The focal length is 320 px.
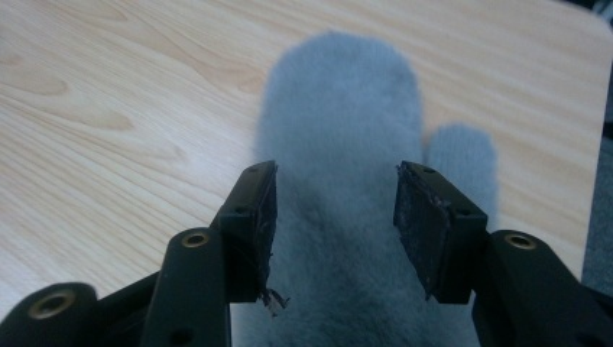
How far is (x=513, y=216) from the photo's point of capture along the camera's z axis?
0.499 ft

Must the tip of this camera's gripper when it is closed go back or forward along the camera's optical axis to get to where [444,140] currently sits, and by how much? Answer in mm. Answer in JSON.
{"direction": "forward", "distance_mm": 21}

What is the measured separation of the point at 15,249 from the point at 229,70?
0.137 meters

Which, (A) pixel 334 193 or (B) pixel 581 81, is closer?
(A) pixel 334 193

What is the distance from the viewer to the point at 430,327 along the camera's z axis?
9.3cm

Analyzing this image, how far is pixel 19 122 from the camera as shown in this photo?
16.7cm

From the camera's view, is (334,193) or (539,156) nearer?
(334,193)

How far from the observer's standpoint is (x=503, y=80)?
19.7 cm

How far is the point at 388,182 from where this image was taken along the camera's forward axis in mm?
115

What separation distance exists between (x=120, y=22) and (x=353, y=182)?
0.200 m

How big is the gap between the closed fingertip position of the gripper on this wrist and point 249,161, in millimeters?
63

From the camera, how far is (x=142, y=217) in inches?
5.73

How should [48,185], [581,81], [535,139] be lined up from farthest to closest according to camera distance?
[581,81] > [535,139] > [48,185]

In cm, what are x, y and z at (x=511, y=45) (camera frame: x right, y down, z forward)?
(14.0, -8.7, 21.3)

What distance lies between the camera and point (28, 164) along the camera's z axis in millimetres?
156

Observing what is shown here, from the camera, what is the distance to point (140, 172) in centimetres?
15.6

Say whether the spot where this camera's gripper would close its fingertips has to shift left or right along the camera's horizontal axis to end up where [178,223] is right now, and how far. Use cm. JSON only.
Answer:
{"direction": "left", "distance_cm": 6.8}

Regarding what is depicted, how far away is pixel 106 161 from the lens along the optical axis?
159 millimetres

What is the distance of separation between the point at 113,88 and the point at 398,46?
17.8 cm

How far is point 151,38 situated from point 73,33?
5.0cm

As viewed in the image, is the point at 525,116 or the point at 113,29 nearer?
the point at 525,116

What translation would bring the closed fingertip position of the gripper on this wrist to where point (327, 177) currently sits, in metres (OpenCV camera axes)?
(-0.001, -0.005, 0.002)

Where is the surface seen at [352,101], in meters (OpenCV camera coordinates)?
(0.020, -0.030, 0.134)

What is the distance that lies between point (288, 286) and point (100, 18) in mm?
223

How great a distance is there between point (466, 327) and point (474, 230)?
4.7cm

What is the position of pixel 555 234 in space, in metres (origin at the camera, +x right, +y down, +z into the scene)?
(0.119, 0.029, 0.148)

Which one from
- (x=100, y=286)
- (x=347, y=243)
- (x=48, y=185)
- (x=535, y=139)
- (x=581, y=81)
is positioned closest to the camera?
(x=347, y=243)
